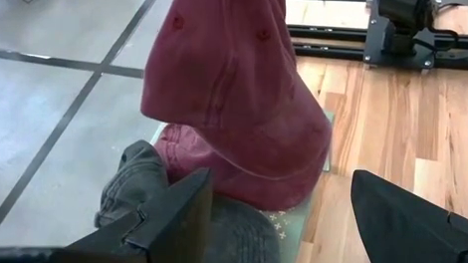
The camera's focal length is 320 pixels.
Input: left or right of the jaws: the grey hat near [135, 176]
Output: left
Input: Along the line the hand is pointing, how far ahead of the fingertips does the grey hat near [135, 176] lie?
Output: 17.6 centimetres
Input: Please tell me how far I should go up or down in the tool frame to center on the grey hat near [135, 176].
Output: 8.7 centimetres down
